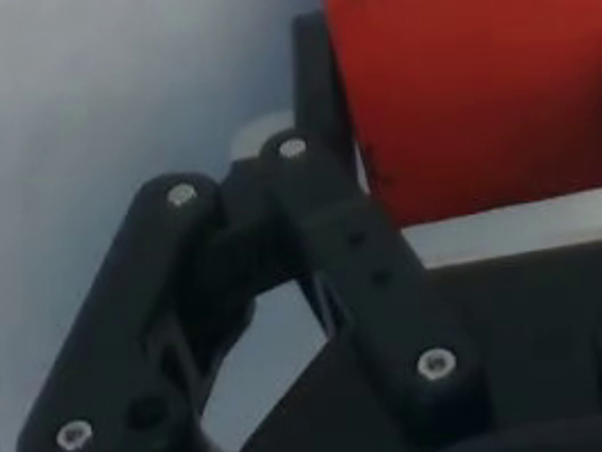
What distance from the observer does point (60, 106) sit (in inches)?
11.68

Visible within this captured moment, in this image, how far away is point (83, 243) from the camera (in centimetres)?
31.7

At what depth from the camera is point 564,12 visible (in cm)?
21.6

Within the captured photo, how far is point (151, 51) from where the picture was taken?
291 mm

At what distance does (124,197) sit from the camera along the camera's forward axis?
31.1cm

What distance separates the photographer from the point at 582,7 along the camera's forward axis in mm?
216
